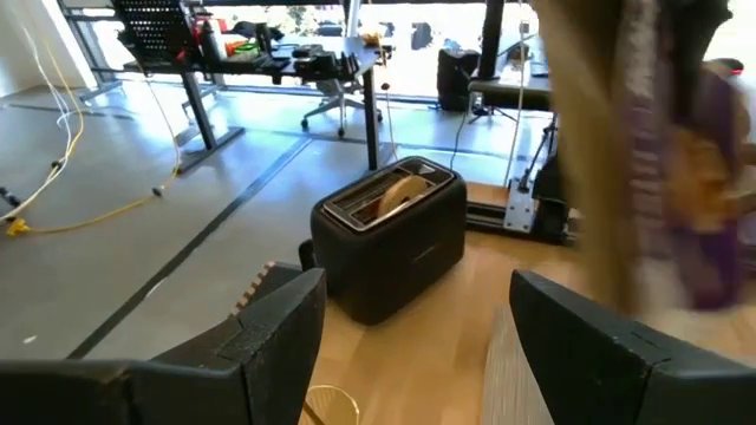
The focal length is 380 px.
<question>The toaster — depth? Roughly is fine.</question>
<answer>51cm</answer>
